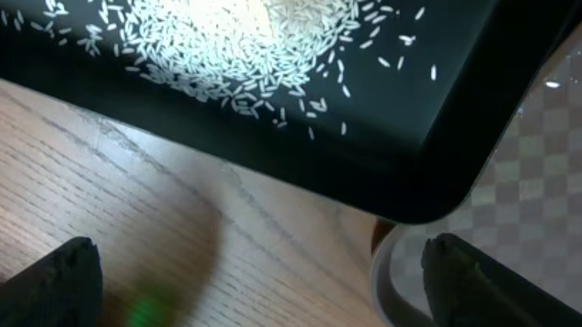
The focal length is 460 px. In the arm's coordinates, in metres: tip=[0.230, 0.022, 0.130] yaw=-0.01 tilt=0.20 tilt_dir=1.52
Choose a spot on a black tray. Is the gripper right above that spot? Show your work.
Black tray: at (399, 168)
Where the gripper would land: (254, 94)
Gap right in the image ~ 0.074 m
Gap up in the image ~ -0.038 m
Image right, in the arm's axes = (cos(yaw), sin(yaw)) = (cos(-0.01), sin(-0.01)) = (1.000, -0.010)
Image up, in the arm's axes = (-sin(yaw), cos(yaw)) = (0.010, 1.000)
Move = gap right * image right + gap up * image up = 0.074 * (1.000, -0.010) + (-0.038) * (0.010, 1.000) = (0.074, -0.039) m
New position = tip + move = (0.230, 0.022) + (0.074, -0.039) = (0.304, -0.017) m
Distance to move = sqrt(0.074**2 + (-0.039)**2) = 0.084 m
Lined up (within 0.02 m)? 0.084 >= 0.02, so no
